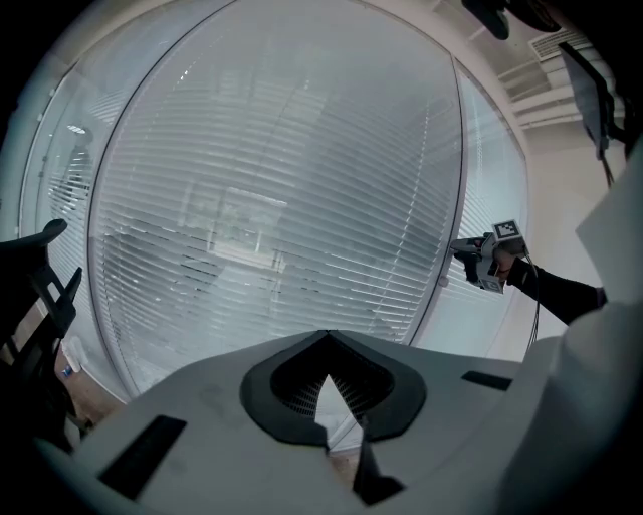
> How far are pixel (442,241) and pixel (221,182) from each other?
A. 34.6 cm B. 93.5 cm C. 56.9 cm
C
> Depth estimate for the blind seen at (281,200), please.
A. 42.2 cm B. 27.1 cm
B
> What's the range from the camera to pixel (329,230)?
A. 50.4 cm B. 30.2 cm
B
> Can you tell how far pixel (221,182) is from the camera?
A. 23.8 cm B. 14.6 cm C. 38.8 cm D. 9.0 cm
A
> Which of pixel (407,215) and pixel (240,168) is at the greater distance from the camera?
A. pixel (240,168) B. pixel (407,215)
B
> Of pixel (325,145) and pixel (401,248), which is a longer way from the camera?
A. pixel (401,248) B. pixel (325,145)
A
